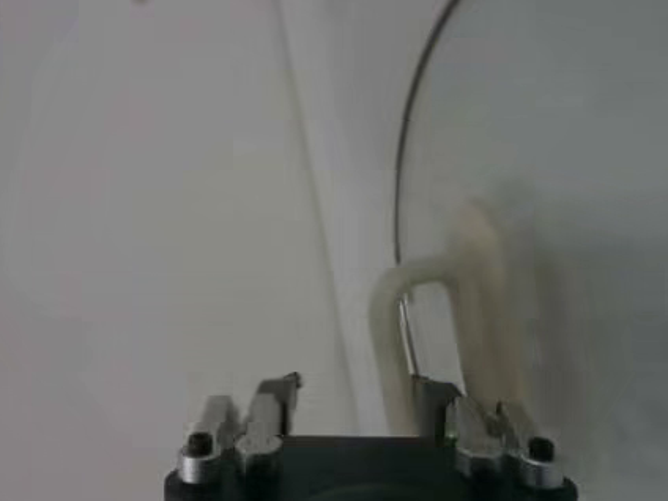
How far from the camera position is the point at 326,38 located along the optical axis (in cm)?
38.7

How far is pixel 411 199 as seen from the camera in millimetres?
303

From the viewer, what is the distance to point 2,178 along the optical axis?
47.3 centimetres

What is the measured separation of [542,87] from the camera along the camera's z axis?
180mm

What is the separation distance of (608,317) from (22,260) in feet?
1.604

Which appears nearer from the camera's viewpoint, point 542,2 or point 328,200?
point 542,2

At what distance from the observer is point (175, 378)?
511 mm

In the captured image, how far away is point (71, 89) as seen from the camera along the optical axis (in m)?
0.484

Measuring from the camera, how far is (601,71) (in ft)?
0.509

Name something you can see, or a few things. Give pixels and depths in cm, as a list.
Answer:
- cover (649, 207): 14.9 cm

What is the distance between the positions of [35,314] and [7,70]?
0.736 feet

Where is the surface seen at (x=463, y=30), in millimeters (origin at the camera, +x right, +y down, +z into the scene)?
(55, -92, 218)

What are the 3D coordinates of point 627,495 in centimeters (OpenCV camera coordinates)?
(10.5, 8.8, 18.2)

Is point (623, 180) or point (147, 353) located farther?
point (147, 353)

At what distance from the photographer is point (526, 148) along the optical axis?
19.5 cm

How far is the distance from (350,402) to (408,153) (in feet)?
1.088

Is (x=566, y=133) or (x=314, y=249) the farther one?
(x=314, y=249)

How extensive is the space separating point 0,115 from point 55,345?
21.7cm
